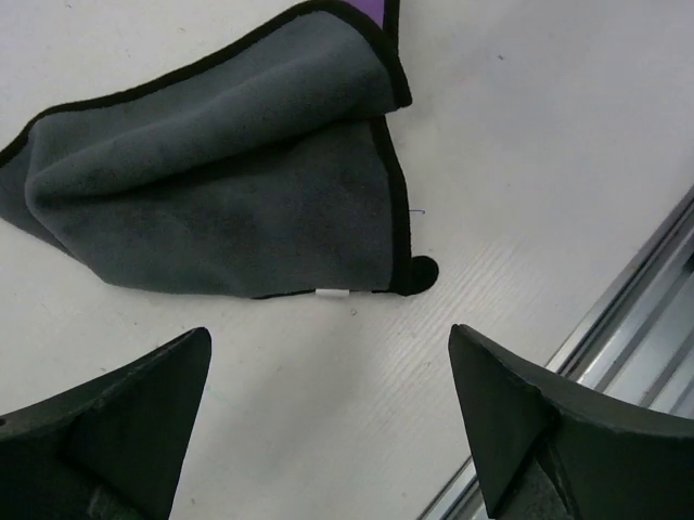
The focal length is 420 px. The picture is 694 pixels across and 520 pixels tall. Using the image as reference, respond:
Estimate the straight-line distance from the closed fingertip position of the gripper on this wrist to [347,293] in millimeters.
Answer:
118

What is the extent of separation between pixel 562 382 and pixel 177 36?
0.31 m

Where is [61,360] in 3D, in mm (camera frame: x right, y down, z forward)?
(-177, 59, 253)

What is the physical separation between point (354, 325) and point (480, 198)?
0.12 metres

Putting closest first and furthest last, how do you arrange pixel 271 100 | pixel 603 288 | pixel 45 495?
pixel 45 495
pixel 271 100
pixel 603 288

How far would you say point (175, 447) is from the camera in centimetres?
11.6

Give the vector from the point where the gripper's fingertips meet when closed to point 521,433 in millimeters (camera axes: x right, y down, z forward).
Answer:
(44, 12, -59)

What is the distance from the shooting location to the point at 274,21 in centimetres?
28.2

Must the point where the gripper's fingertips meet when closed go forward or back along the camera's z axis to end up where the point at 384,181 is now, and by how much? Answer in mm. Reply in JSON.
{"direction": "forward", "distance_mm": 92}

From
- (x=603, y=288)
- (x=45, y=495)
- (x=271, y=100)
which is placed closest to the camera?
(x=45, y=495)

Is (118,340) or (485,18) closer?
(118,340)

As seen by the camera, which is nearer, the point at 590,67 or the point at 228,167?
the point at 228,167

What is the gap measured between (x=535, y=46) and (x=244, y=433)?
1.097 feet

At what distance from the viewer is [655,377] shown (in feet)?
0.91

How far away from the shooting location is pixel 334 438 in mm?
259

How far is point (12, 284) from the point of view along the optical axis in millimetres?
257

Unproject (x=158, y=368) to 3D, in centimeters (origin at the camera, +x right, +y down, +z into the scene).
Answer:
(-4.9, 2.7, 10.6)

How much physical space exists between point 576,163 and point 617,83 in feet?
0.24

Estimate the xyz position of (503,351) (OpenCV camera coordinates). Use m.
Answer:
(0.042, 0.025, 0.117)

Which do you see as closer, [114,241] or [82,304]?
[114,241]

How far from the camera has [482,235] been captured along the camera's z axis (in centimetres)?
28.4

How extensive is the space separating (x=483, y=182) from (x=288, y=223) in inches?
5.51

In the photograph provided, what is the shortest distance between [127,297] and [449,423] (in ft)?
0.71

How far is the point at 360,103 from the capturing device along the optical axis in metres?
0.23

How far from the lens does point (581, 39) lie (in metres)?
0.31

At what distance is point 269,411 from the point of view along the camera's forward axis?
10.17 inches

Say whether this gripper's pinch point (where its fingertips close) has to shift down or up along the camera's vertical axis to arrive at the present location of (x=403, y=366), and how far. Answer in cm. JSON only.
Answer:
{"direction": "down", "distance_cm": 4.1}
